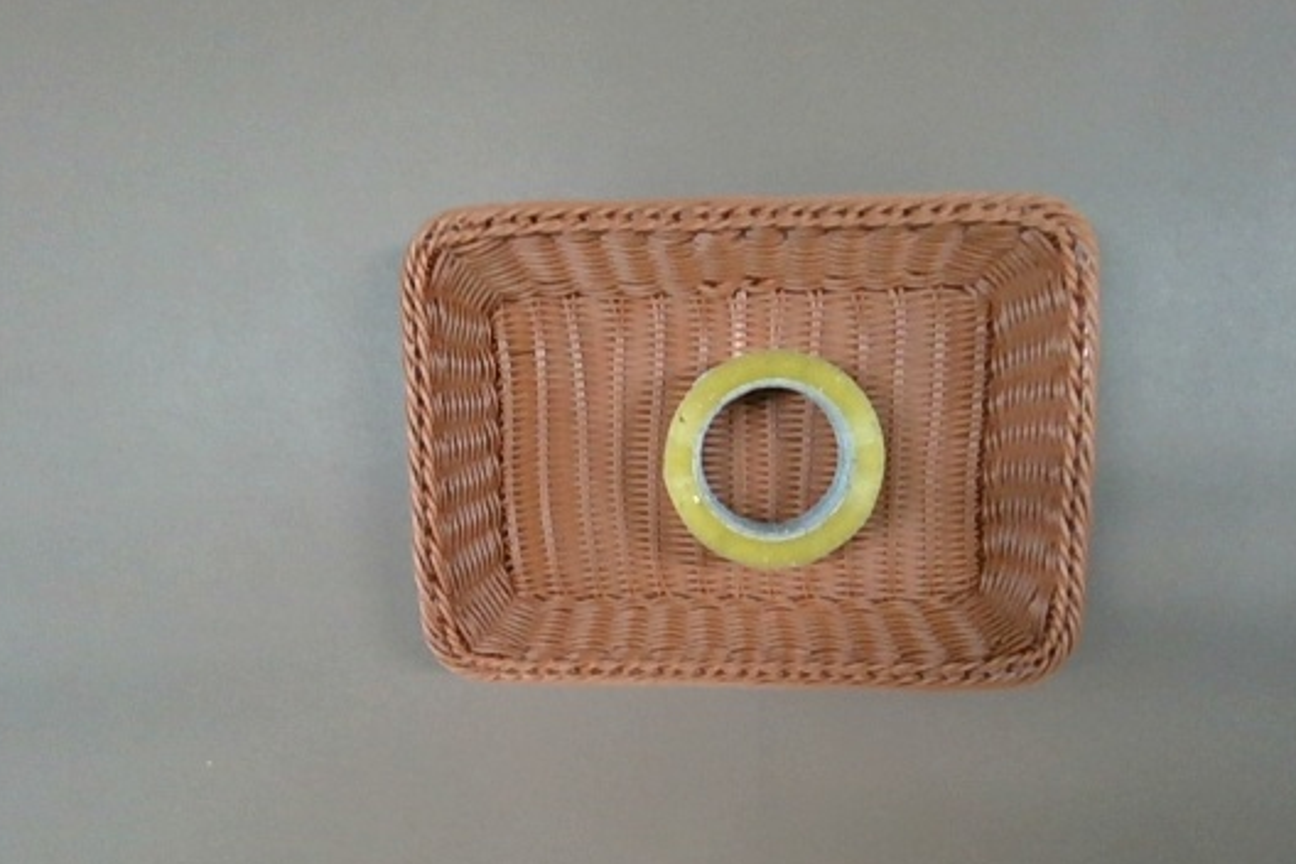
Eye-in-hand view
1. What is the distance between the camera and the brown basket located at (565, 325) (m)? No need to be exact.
0.54 meters
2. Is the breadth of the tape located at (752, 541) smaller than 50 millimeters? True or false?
false
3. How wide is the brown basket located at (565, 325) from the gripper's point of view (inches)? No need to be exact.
10 inches
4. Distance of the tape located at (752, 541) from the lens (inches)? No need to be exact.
20 inches
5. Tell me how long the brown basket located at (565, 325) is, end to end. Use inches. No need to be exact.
14 inches
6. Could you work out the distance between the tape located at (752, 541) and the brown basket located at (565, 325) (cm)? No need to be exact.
16 centimeters
